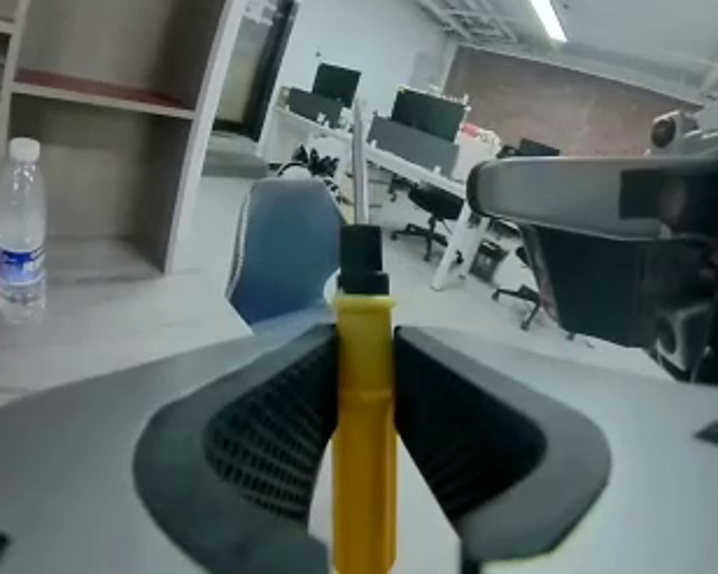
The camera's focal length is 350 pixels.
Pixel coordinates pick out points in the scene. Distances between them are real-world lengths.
[INFO] Distance (the spot at pixel column 301, row 57, the spot at pixel column 639, row 145): 431 centimetres
[INFO] depth reading for the spot at pixel column 148, row 225: 58 centimetres
[INFO] estimated 3D distance, the spot at pixel column 148, row 225 to the spot at pixel column 176, row 295: 16 centimetres
[INFO] front-most of the spot at pixel column 639, row 145, the spot at pixel column 495, row 103: The spot at pixel column 639, row 145
[INFO] est. distance the spot at pixel column 507, row 253 to the spot at pixel column 495, row 103: 273 centimetres
[INFO] the spot at pixel column 57, row 143 depth value: 41 centimetres
[INFO] sensor-to-spot at pixel column 507, row 253 distance: 298 centimetres
[INFO] camera-to-spot at pixel column 176, row 295 distance: 53 centimetres
